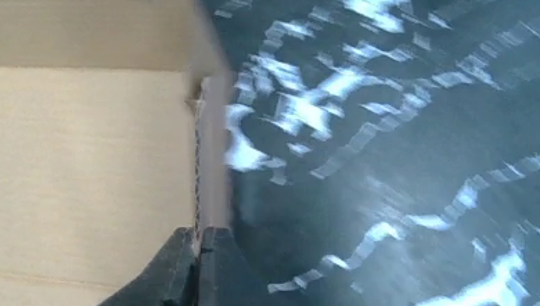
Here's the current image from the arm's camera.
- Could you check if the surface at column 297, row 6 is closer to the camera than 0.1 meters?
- no
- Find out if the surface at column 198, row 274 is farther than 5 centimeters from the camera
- yes
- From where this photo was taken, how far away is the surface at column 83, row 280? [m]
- Its depth is about 0.249 meters.
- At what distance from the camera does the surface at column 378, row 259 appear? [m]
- Looks like 0.245 meters.
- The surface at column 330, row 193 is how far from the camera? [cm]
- I'd estimate 24.9 centimeters.
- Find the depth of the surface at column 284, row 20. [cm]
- 25.8 centimeters from the camera.
